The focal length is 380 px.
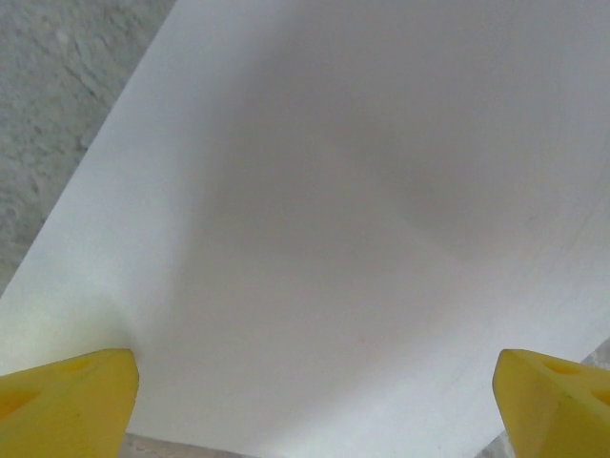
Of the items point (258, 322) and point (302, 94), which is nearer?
point (302, 94)

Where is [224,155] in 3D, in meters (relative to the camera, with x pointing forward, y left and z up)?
(0.080, 0.018, 0.016)

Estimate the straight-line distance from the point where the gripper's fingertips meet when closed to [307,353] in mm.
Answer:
24

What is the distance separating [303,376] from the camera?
12.1 centimetres

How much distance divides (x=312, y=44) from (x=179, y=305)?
0.069m

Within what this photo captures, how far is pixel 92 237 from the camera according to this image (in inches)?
3.16

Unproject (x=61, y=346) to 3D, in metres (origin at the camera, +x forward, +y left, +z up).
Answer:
(0.091, 0.061, -0.029)

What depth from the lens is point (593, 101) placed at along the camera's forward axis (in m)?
0.102

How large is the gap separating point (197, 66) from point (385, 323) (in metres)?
0.091

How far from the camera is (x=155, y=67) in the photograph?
0.225 feet

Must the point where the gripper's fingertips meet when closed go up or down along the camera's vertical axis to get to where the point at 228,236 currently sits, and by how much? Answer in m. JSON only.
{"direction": "up", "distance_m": 0.033}

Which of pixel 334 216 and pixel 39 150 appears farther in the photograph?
pixel 334 216

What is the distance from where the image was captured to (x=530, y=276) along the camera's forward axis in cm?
13.1

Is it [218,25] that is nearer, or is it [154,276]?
[218,25]

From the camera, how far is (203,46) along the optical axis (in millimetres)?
69

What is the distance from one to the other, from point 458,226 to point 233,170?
0.067 m

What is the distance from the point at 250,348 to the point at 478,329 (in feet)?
0.277

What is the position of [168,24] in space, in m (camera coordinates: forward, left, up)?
(0.066, 0.025, 0.037)

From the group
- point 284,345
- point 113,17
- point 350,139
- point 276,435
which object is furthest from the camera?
point 276,435

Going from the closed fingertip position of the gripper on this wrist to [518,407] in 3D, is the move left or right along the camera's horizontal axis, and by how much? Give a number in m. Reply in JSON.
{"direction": "right", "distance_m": 0.045}

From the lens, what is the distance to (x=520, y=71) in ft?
0.297

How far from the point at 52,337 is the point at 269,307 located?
53 millimetres

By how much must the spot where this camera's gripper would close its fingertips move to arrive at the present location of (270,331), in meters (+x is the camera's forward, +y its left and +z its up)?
(0.015, 0.013, 0.006)

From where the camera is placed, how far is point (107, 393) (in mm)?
81

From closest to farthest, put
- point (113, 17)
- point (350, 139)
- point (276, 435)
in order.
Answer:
1. point (113, 17)
2. point (350, 139)
3. point (276, 435)

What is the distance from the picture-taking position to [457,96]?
3.51 inches

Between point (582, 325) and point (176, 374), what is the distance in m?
0.163
